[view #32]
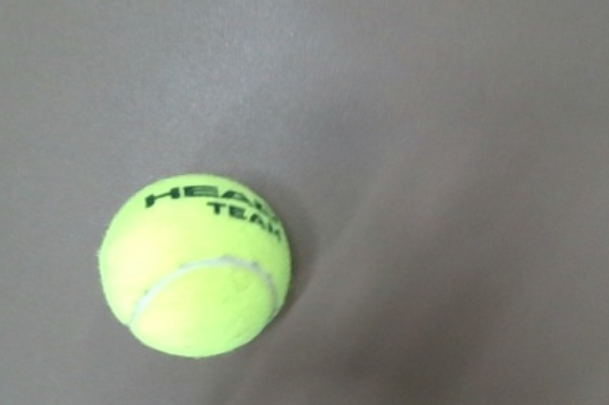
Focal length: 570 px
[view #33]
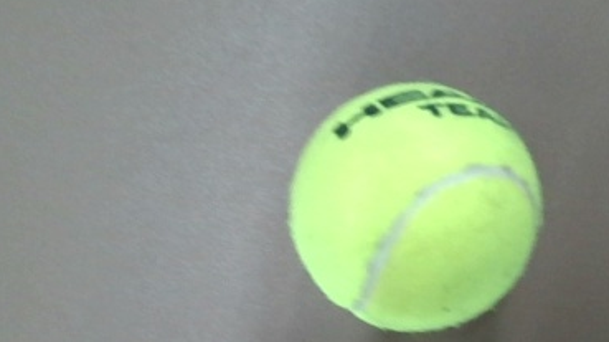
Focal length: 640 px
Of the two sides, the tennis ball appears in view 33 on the right.
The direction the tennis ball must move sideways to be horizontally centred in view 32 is right.
